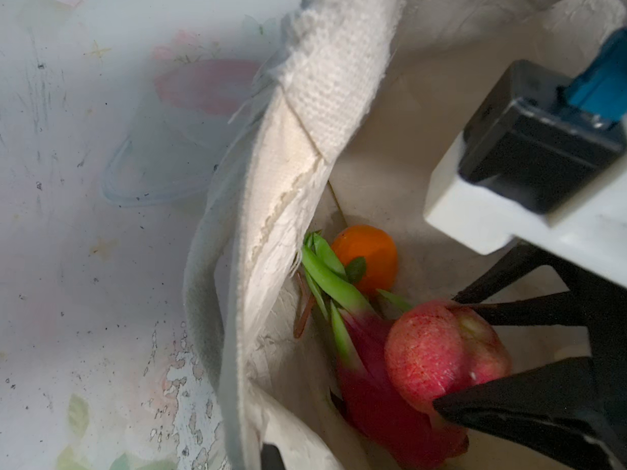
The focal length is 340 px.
What's the camera-distance offset of the point at (x=49, y=432) beyond the point at (x=366, y=73)?
A) 44 mm
B) 136 mm
C) 78 mm
Answer:
B
What's the camera-distance offset of the point at (x=8, y=359) beyond the point at (x=622, y=132)?
A) 67 mm
B) 147 mm
C) 14 mm
D) 31 mm
Answer:
B
150 mm — is the point at (x=341, y=289) closer than that to the camera?
A) No
B) Yes
Answer:
A
